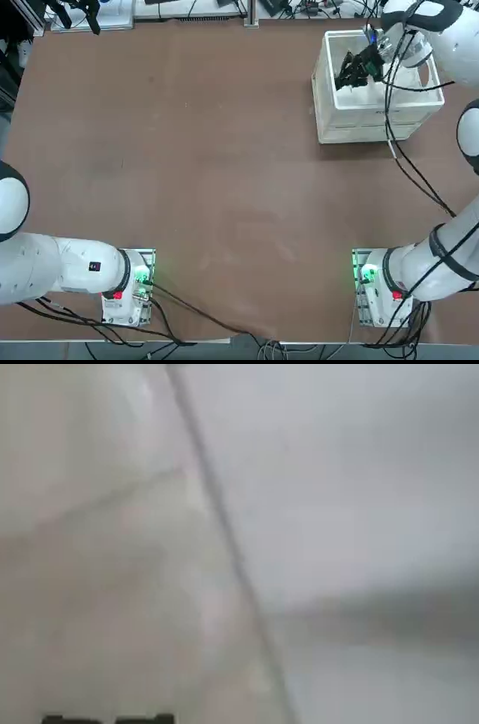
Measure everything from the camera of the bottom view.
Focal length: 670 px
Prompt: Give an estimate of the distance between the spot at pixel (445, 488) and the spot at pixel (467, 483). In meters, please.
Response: ~0.007 meters

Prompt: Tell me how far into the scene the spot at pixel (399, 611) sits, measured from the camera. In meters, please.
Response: ~0.247 meters

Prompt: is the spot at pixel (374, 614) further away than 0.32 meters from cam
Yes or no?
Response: no

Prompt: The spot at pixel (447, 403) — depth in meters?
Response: ~0.216 meters

